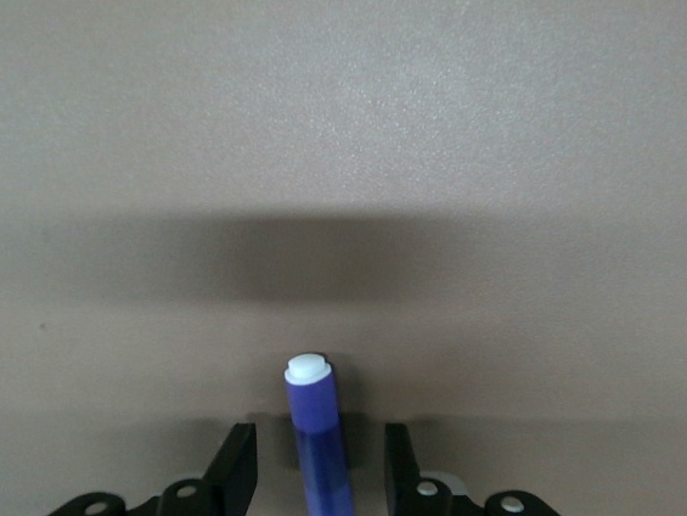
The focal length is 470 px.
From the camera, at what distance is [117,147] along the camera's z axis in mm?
146

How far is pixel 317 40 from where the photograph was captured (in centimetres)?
13.8

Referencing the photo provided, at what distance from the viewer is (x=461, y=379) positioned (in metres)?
0.15

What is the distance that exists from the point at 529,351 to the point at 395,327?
0.04m

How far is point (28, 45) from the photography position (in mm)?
142

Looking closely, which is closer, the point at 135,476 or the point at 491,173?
the point at 491,173

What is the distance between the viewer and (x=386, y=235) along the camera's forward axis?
147 mm

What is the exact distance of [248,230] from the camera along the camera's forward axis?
149 mm

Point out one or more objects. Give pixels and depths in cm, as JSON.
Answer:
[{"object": "purple pen", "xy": [324, 474], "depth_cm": 15.0}]

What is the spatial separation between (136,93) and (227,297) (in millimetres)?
68

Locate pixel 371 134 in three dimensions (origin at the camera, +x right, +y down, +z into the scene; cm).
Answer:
(0.8, -3.7, 14.2)

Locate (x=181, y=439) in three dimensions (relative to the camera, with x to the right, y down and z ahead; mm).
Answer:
(-56, 63, 162)

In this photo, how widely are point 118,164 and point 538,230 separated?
13.1 cm

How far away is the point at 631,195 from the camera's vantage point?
14.2 cm

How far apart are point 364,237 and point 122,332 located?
0.09 meters

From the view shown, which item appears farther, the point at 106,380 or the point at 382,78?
the point at 106,380

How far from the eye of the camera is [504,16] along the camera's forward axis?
135 mm

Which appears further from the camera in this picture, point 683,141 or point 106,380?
point 106,380
